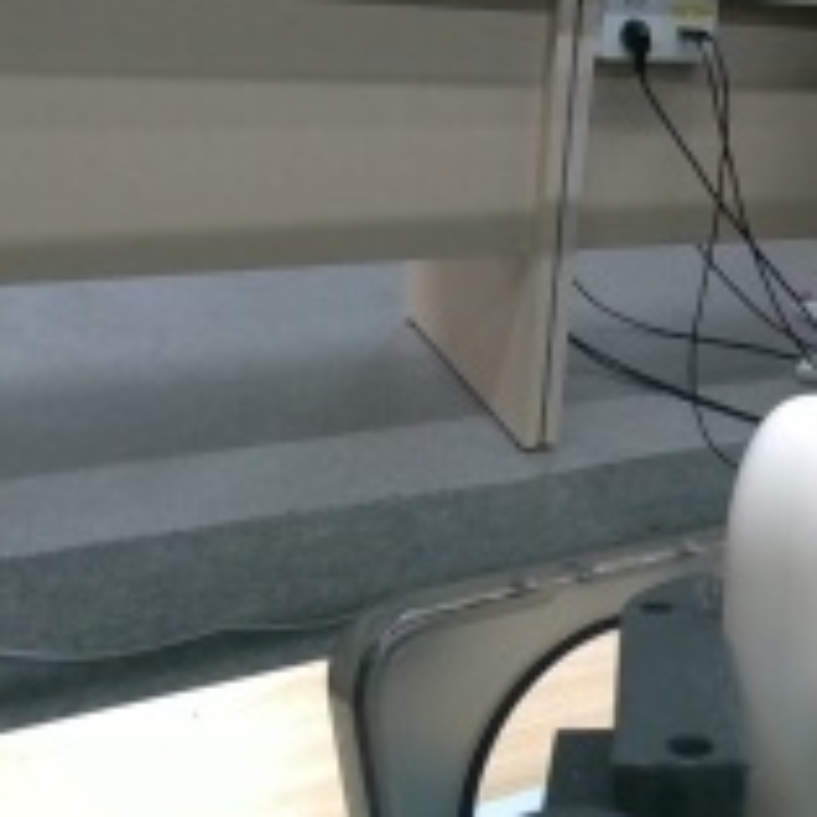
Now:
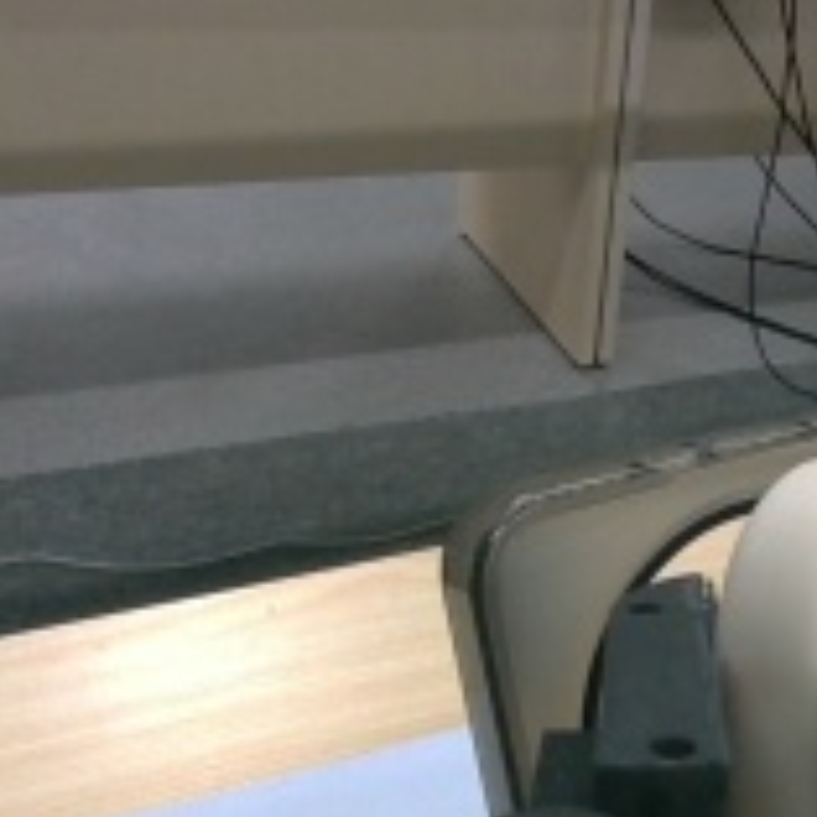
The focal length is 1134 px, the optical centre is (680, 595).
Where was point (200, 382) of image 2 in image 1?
[144, 469]
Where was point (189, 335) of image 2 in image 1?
[134, 422]
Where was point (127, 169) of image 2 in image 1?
[71, 261]
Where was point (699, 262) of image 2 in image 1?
[644, 345]
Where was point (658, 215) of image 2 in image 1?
[600, 299]
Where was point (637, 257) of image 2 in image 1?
[581, 340]
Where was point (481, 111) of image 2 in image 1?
[424, 204]
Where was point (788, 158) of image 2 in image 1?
[725, 246]
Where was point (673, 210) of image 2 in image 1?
[616, 294]
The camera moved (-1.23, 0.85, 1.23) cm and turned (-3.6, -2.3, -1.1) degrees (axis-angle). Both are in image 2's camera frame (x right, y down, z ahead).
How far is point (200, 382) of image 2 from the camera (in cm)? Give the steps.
Match in image 1: (144, 469)
Lens distortion: small
Without the rotation = (144, 469) rotated by (3.6, 2.3, 1.1) degrees = (197, 389)
Disparity in y = 389 − 382 = 7 px, too small to triangulate
Estimated depth ≈ 164.5 cm
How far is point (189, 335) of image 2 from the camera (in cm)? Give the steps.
Match in image 1: (134, 422)
Lens distortion: small
Without the rotation = (134, 422) rotated by (3.6, 2.3, 1.1) degrees = (187, 342)
Disparity in y = 342 − 335 = 7 px, too small to triangulate
Estimated depth ≈ 174.5 cm
